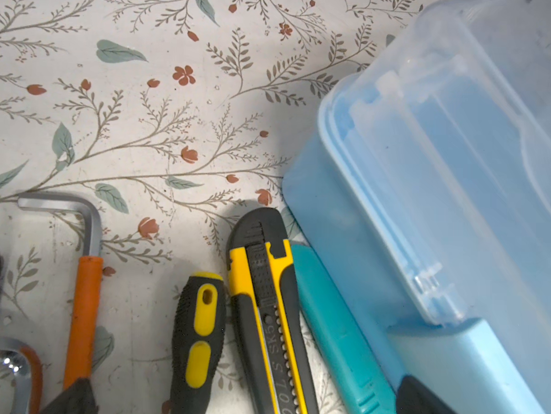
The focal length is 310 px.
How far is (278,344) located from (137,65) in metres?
0.19

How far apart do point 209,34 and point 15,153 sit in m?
0.16

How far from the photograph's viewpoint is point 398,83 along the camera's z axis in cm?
13.5

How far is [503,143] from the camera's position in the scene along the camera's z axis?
12.2cm

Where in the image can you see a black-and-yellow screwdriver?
(192,372)

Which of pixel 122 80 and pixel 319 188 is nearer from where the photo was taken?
pixel 319 188

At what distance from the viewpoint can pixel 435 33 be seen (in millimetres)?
124

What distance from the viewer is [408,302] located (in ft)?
0.50

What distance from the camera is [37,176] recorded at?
15.9cm

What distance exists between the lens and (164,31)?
0.741 feet

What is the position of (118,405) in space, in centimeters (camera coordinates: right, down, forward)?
(-7.6, 9.0, 13.9)

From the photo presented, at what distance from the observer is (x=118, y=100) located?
0.19m

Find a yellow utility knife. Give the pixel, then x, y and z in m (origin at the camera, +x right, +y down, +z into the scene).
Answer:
(272, 348), at (-0.002, 0.071, 0.164)

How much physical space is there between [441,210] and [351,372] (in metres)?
0.10

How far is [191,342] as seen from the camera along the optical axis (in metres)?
0.14

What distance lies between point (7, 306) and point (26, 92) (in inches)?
4.59

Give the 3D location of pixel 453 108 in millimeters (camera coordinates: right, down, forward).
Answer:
(67, -35, 127)

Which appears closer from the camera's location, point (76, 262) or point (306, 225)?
point (76, 262)

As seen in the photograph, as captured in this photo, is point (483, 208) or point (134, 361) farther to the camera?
point (134, 361)
